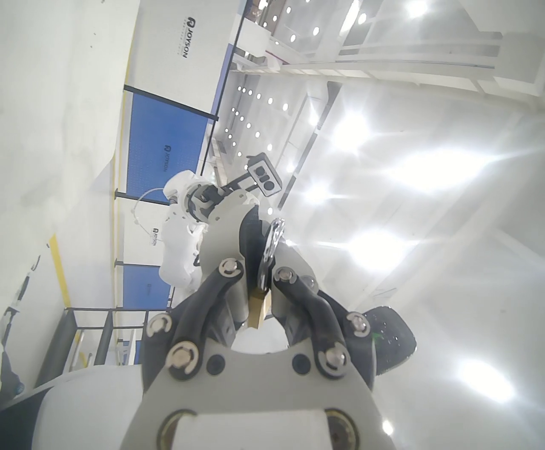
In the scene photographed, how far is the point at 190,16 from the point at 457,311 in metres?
4.709

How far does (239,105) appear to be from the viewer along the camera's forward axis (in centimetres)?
782.1

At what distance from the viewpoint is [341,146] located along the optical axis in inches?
172.08

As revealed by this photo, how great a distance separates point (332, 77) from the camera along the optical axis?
489.3 cm

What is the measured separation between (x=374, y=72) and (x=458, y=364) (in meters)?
4.690

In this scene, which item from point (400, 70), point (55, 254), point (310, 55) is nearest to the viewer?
point (55, 254)

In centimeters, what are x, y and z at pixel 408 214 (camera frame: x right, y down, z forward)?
(226.0, -15.8, 314.0)

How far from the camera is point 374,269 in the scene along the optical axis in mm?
3550

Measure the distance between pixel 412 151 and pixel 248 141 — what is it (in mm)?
5620

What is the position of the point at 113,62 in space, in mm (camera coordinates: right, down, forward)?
(-296, -317, 370)

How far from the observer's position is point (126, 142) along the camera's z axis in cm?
259.4

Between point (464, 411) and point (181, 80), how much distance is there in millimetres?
5442

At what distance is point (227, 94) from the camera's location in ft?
24.552

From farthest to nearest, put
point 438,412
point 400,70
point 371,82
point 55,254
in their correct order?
point 371,82 > point 400,70 > point 438,412 > point 55,254

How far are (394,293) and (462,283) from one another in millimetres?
942

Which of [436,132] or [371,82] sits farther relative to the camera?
[371,82]

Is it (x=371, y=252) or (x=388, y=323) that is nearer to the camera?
(x=388, y=323)

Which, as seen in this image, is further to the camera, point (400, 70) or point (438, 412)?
point (400, 70)

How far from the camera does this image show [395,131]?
339.3 centimetres

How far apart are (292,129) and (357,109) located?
209.5cm

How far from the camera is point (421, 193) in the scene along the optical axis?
2.998 metres

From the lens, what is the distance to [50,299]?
1479 millimetres

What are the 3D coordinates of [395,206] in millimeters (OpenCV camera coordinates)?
(2179, -309, 3327)
